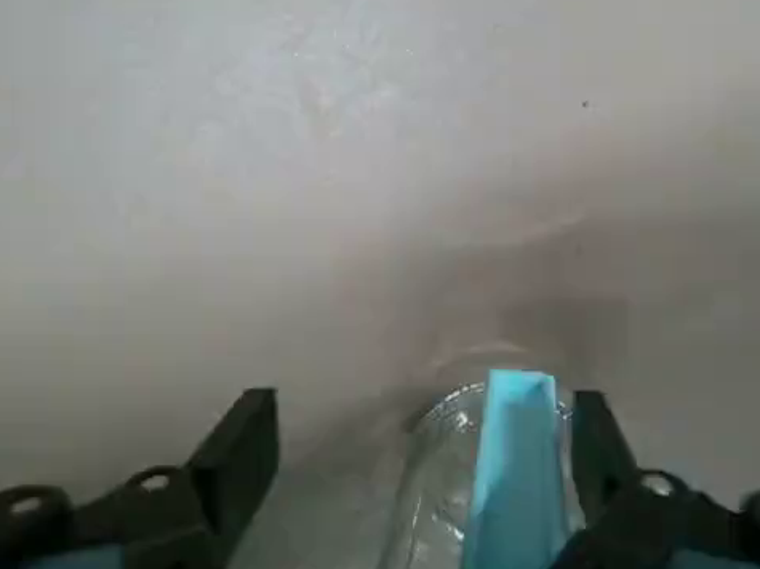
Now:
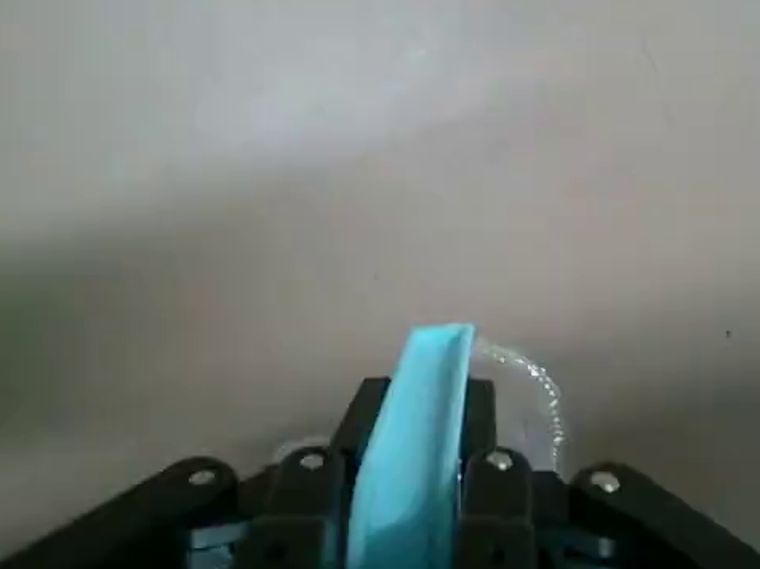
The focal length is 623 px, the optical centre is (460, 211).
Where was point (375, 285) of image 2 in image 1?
out of view
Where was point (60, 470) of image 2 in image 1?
out of view
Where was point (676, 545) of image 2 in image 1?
on the gripper
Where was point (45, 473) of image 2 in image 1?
out of view
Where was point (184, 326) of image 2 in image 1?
out of view
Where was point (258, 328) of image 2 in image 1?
out of view
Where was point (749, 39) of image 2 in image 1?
out of view
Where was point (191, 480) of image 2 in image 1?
on the gripper
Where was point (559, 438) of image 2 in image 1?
out of view
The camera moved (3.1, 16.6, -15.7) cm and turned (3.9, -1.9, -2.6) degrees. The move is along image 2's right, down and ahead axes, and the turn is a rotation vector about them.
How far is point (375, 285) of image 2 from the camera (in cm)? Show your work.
Match in image 1: out of view, so can't triangulate
Depth: about 41.7 cm
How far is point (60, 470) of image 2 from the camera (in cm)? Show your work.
Match in image 1: out of view, so can't triangulate
Depth: about 45.8 cm
